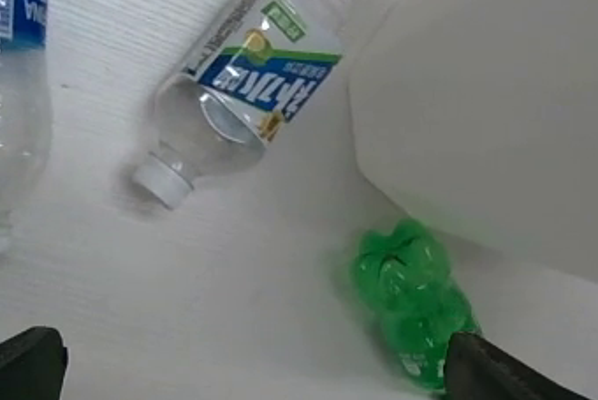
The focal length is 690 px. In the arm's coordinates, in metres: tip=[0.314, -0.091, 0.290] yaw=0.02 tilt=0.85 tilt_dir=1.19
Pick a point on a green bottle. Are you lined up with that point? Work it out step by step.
Green bottle: pixel (415, 300)
Where the gripper would land if lowered vertically: (75, 241)
Offset right in the image: about 0.195 m
Offset up in the image: about -0.038 m
Image right, in the arm's axes = (cos(yaw), sin(yaw)) = (cos(0.02), sin(0.02)) = (1.000, 0.020)
Image up, in the arm's axes = (-sin(yaw), cos(yaw)) = (-0.020, 1.000)
Move = offset right * image right + offset up * image up = 0.195 * (1.000, 0.020) + (-0.038) * (-0.020, 1.000) = (0.196, -0.034) m
Goal = tip + move = (0.314, -0.091) + (0.196, -0.034) = (0.510, -0.125) m
Length of the move = sqrt(0.196^2 + (-0.034)^2) = 0.199 m
Lined up (within 0.02 m)? 0.199 >= 0.02, so no
